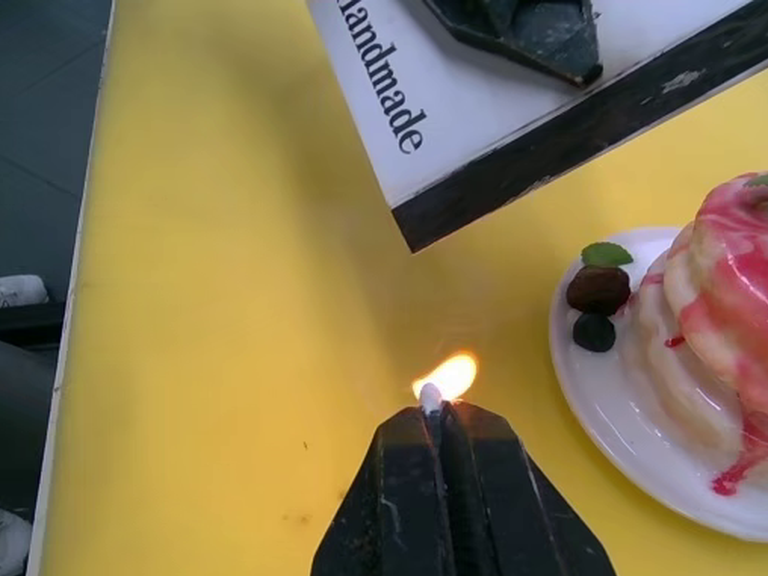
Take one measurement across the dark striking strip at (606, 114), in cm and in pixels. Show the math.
True size ≈ 1.1 cm
Endpoints: (594, 94), (621, 141)
Size in the image = √((621 - 594)² + (141 - 94)²) = 54 px
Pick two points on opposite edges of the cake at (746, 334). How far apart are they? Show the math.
True size ≈ 9.0 cm
Endpoints: (746, 176), (746, 484)
Size in the image = 484 - 176 = 308 px
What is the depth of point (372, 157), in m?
0.134
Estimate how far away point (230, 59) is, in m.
0.273
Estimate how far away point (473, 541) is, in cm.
6.6
